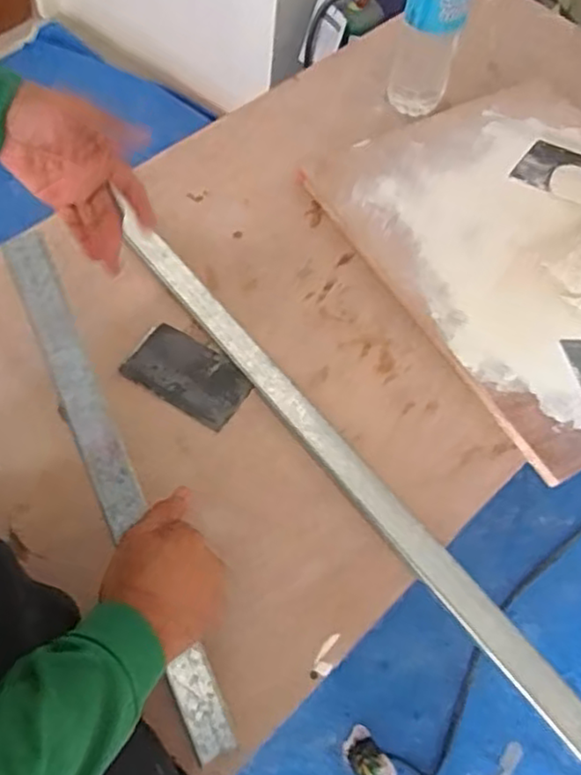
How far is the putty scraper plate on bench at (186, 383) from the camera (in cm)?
72.9
